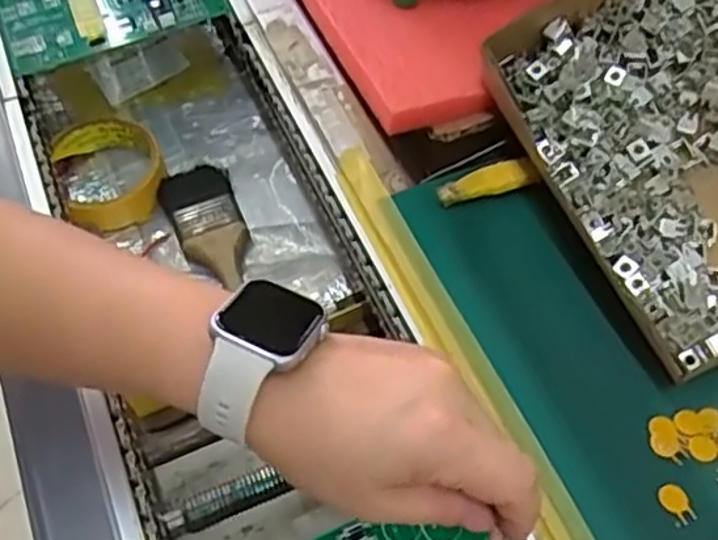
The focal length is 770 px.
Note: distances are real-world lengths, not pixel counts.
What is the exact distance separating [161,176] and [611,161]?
0.322 m

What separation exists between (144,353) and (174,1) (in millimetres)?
349

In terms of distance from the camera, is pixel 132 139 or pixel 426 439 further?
pixel 132 139

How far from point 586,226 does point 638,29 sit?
131 millimetres

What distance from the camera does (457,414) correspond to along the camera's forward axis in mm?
275

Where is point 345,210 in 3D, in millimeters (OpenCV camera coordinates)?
(-8, -35, 457)

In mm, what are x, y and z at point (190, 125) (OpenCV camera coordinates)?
(-134, -116, 613)

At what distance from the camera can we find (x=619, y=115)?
43.7 centimetres

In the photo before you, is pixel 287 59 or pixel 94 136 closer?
pixel 287 59

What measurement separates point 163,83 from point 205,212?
0.482 feet

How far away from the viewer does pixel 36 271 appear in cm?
31.6

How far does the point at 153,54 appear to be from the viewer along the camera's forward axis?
64.6cm

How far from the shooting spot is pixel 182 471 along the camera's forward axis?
1.597 ft

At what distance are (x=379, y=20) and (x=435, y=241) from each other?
0.153 m

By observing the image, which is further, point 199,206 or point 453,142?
point 199,206

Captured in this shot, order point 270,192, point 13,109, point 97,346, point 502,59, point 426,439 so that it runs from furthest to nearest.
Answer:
point 270,192 > point 13,109 > point 502,59 > point 97,346 > point 426,439

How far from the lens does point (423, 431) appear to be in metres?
0.268

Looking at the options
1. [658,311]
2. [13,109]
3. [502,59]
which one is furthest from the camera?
[13,109]

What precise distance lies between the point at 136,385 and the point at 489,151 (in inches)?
10.38

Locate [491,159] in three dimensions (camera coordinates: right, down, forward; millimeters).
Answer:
(82, -68, 474)

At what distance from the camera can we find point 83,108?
0.652 meters

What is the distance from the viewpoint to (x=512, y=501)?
279 mm

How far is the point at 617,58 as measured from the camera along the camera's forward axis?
1.476ft
